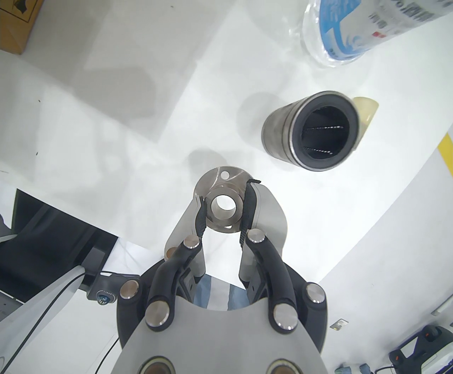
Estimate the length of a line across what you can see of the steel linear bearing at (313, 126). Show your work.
True size: about 5.3 cm
Edges: (302, 98), (330, 169)
Size in the image = sqrt((330 - 302)^2 + (169 - 98)^2) = 76 px
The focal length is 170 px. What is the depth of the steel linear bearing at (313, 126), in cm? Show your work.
Distance = focal length * true size / size in the image = 170 * 5.3 / 76 = 11.9 cm
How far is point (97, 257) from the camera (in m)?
0.513
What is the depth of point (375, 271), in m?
1.068
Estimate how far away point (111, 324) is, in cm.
101.8
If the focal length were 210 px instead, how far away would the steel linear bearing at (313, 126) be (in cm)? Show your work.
Distance = focal length * true size / size in the image = 210 * 5.3 / 76 = 14.6 cm
